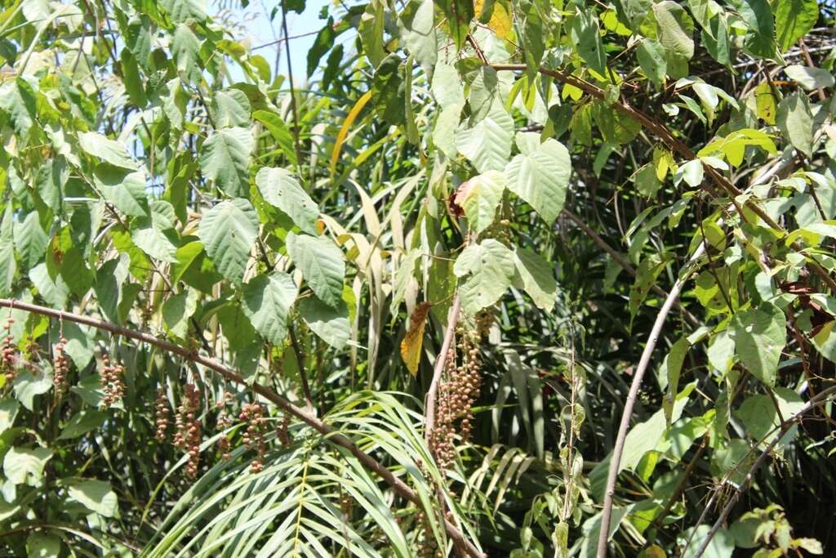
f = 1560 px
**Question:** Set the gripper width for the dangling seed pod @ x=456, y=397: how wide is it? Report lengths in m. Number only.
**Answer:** 0.050

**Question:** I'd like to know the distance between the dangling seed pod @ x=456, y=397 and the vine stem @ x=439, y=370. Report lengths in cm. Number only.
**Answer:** 4.6

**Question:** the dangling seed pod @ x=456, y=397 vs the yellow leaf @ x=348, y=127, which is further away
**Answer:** yellow leaf

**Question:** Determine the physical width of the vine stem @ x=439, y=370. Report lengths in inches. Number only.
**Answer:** 0.4

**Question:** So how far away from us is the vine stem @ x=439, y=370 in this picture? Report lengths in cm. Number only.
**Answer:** 205.6

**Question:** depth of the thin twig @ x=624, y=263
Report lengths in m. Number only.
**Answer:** 2.522

